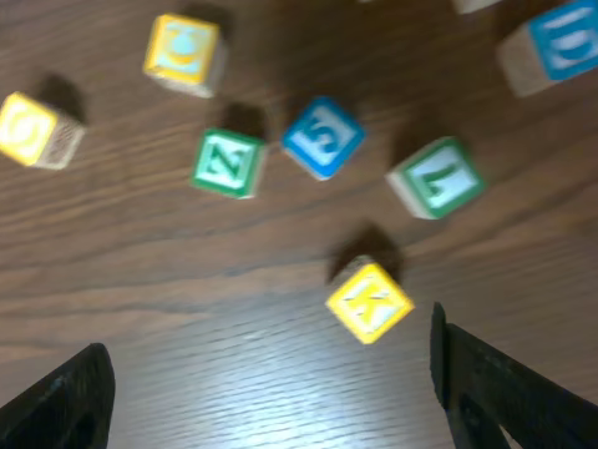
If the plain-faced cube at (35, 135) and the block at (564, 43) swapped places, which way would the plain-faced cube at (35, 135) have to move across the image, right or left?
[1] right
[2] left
1

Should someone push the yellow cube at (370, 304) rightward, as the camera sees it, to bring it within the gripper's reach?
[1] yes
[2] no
2

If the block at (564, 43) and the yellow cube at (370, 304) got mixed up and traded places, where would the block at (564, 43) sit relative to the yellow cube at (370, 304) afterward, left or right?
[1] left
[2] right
1

